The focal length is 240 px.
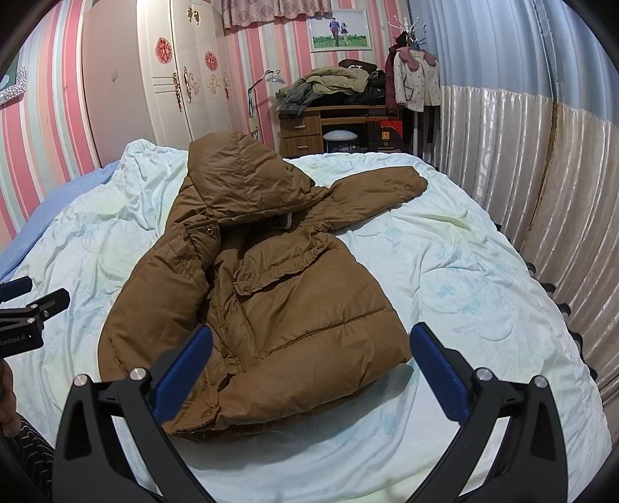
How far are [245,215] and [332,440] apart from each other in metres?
0.413

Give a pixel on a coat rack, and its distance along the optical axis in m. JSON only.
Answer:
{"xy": [414, 124], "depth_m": 2.060}

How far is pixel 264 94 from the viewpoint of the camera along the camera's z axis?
7.487 feet

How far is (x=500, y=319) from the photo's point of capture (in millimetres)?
298

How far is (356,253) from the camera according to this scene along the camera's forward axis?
485 millimetres

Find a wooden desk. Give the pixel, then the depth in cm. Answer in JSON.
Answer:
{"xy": [309, 128], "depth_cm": 202.3}

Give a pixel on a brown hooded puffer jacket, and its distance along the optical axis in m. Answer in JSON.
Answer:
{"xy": [270, 286], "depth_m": 0.387}

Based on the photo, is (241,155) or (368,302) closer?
(368,302)

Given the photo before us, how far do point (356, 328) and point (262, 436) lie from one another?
7.05 inches

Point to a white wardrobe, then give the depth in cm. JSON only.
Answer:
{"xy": [181, 77], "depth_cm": 121.2}

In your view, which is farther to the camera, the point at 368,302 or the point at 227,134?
the point at 227,134

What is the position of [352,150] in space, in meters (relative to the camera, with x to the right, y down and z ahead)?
(0.402, -1.012, 2.121)

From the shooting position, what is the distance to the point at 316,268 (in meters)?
0.373

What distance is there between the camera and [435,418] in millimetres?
207

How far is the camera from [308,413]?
22.6cm

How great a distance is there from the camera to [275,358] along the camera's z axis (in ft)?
0.732

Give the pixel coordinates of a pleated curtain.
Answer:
(522, 163)

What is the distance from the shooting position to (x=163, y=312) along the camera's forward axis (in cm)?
27.4

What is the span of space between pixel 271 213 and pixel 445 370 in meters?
0.466

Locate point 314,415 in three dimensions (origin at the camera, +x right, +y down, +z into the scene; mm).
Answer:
(4, 188, 231)

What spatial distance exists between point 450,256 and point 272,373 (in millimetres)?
408

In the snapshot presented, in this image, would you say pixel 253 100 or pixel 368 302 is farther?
pixel 253 100
